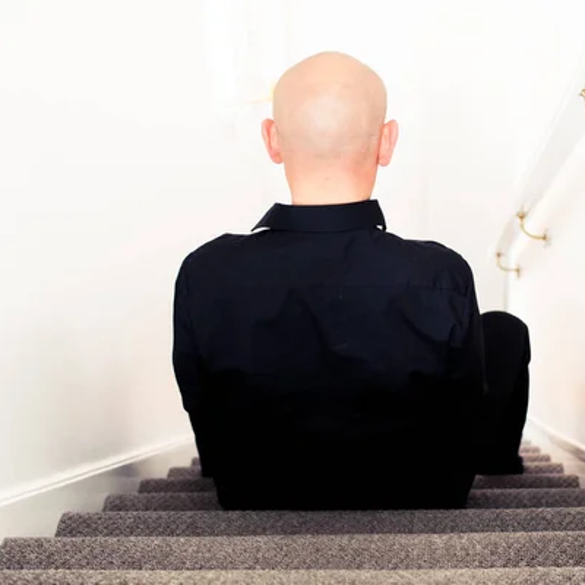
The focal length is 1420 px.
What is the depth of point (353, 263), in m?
2.21
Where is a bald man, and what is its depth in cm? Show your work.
Position in the image: (341, 329)
Edges: (288, 70), (376, 505)
Size in the image = √((376 − 288)² + (505 − 70)²) = 444 px
Physical size ≈ 69.8 cm
Distance = focal length × physical size / size in the image = 1420 × 69.8 / 444 = 223.2 cm
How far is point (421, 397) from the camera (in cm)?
223.9
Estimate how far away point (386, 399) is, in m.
2.22
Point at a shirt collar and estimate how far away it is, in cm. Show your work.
Position in the image: (323, 217)
Edges: (256, 224), (382, 215)
Size in the image = √((382 − 256)² + (224 − 215)²) = 126 px
Physical size ≈ 19.9 cm
Distance = focal length × physical size / size in the image = 1420 × 19.9 / 126 = 224.3 cm
